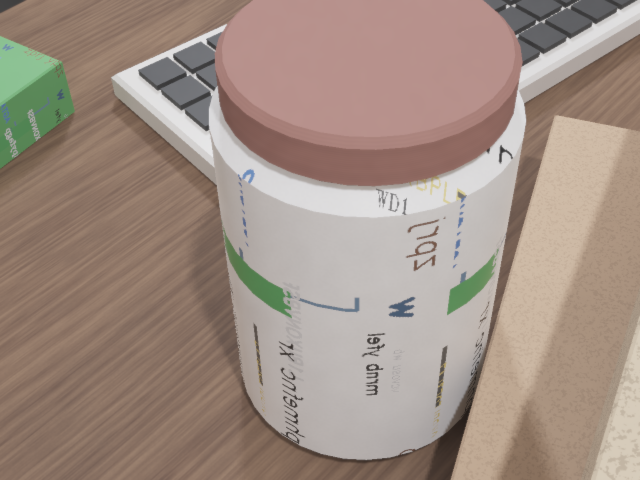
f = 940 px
### Depth reading at the point at (446, 427)?
[a] 54 cm
[b] 30 cm
b

### If you measured from the camera, how much farther would the point at (7, 154) be than the jar located at (365, 210)?
[a] 9 cm
[b] 90 cm
[c] 19 cm
[d] 41 cm
c

### what is distance of the point at (409, 54) to the camera
[a] 23 cm
[b] 33 cm
a

### The point at (369, 37): less than 10 cm from camera?
[a] No
[b] Yes
a

